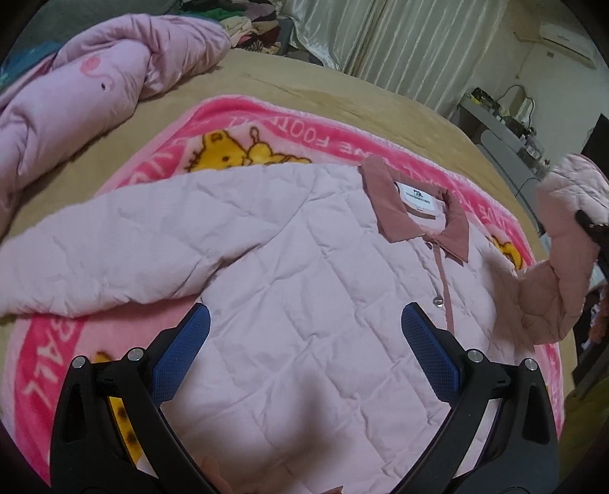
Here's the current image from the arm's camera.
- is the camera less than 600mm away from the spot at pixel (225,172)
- Yes.
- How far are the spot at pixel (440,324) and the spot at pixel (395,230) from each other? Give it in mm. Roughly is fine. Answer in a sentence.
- I'd say 145mm.
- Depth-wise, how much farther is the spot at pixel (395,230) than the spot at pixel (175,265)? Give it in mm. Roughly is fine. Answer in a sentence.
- The spot at pixel (395,230) sits 122mm further back.
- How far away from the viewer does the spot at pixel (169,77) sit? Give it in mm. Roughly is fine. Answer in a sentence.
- It's roughly 477mm from the lens.
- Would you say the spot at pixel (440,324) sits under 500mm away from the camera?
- Yes.
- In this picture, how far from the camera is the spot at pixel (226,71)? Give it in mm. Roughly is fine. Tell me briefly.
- 737mm or so.
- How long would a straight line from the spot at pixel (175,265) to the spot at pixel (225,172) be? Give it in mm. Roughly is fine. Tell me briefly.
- Looks like 145mm.
